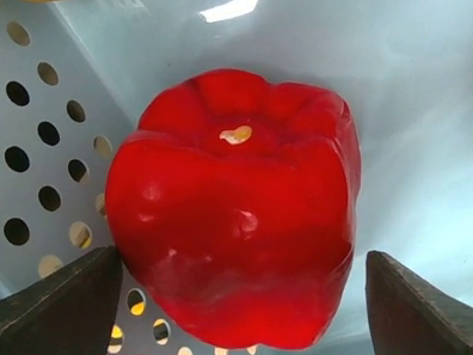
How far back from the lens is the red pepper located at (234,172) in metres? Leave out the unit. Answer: 0.129
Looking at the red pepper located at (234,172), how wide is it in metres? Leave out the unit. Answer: 0.066
